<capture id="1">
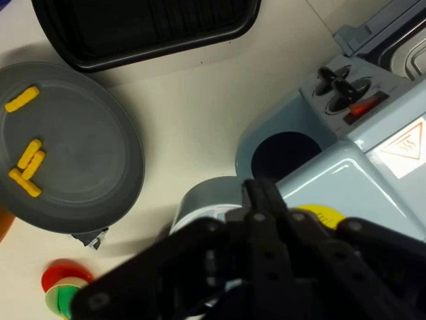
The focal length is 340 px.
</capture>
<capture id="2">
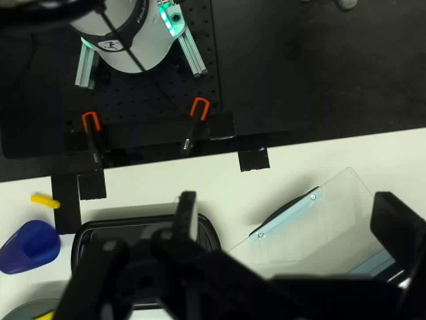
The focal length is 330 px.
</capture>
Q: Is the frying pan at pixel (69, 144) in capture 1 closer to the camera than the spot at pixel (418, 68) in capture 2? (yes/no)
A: Yes.
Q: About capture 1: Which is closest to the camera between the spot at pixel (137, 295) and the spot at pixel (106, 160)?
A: spot at pixel (137, 295)
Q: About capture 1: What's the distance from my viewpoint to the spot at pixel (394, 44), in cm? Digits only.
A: 31.8
